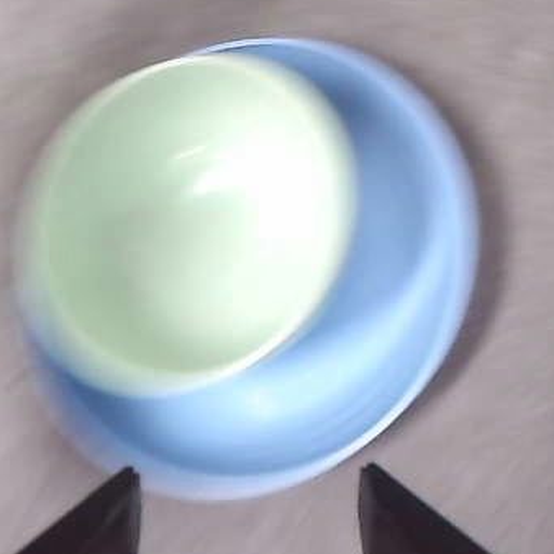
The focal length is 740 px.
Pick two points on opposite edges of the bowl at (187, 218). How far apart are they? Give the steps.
Physical size ≈ 13.6 cm
Edge pixels: (187, 58), (187, 389)
Size in pixels = 389 - 58 = 331 px
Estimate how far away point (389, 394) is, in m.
0.287
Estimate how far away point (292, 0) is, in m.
0.360
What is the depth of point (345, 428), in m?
0.290
